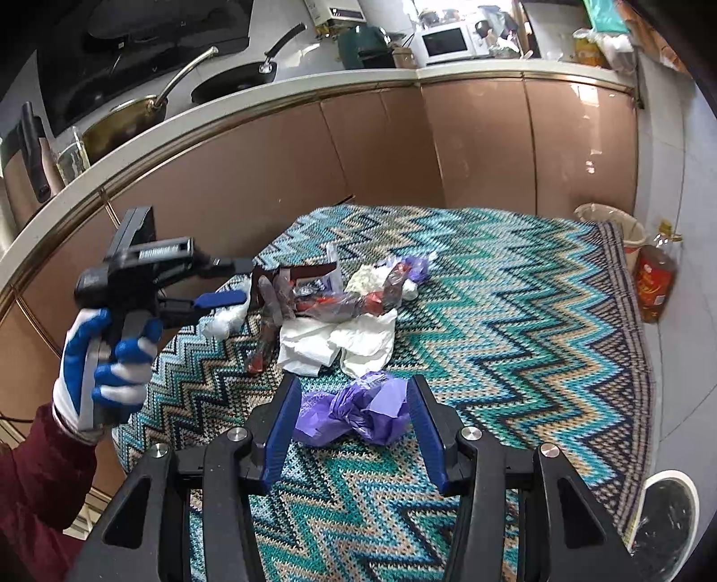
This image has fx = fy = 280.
Input: Of the spot at (436, 154) and the spot at (274, 357), which one is farther from the camera?
A: the spot at (274, 357)
B: the spot at (436, 154)
Output: B: the spot at (436, 154)
Input: Of the spot at (408, 290) and the spot at (414, 126), which one is farther from the camera?
A: the spot at (408, 290)
B: the spot at (414, 126)
Output: B: the spot at (414, 126)
Input: Of the spot at (362, 357) and the spot at (149, 158), which one is farther from the camera?
A: the spot at (362, 357)
B: the spot at (149, 158)
Output: B: the spot at (149, 158)
Input: Please tell me the depth of the spot at (262, 142) as seen from the camera.
A: 20.2in
B: 11.2in
C: 36.7in
D: 66.4in
Output: A: 20.2in
Input: How distant is the spot at (362, 357) from the spot at (414, 126)?
A: 23.7in
B: 41.4in
Output: B: 41.4in
